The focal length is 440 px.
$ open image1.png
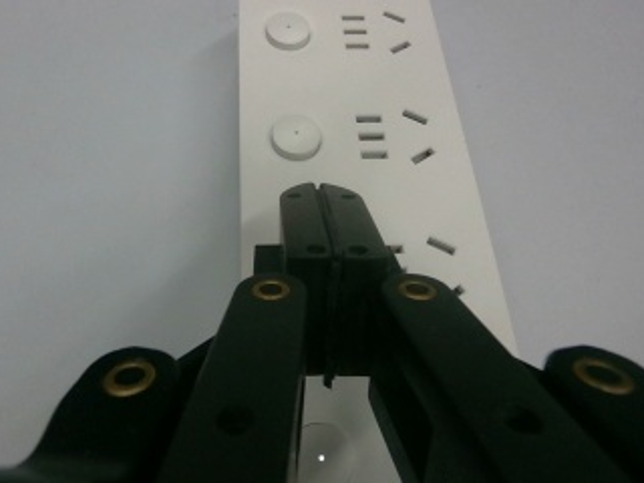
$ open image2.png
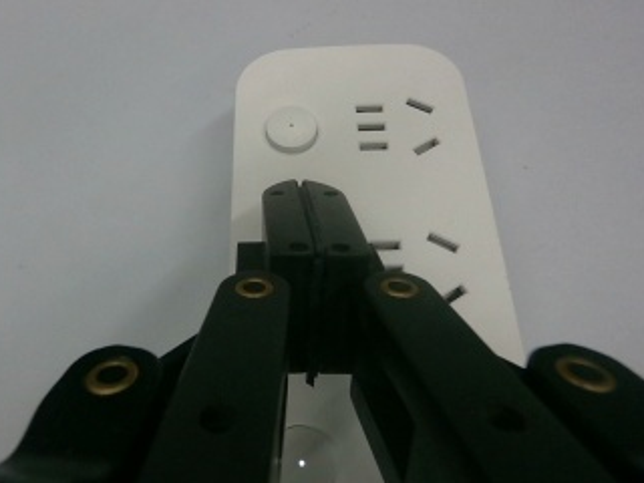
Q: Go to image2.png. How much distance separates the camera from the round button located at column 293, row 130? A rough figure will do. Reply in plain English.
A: The depth is 13 cm.
